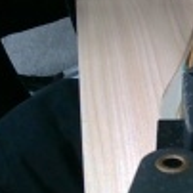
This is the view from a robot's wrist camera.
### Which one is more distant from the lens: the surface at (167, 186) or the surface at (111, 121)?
The surface at (111, 121).

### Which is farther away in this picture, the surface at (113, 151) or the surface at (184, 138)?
the surface at (113, 151)

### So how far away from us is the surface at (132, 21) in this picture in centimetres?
About 32.0 cm from the camera.

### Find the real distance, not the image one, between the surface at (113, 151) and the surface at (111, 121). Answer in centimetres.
About 2.4 cm.

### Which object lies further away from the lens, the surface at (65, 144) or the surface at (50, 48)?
My answer is the surface at (50, 48).

